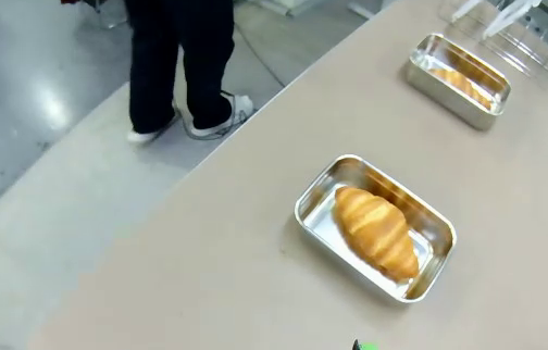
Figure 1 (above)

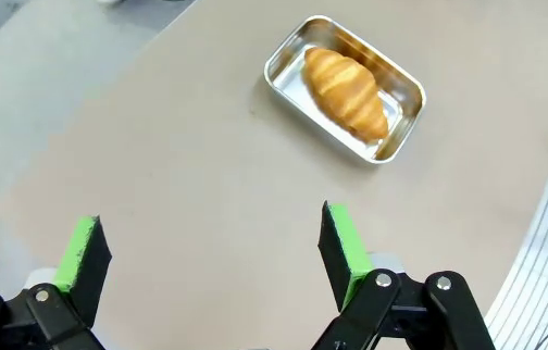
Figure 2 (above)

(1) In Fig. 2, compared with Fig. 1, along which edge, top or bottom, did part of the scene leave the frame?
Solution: top
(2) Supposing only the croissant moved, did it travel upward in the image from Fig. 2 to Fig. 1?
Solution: no
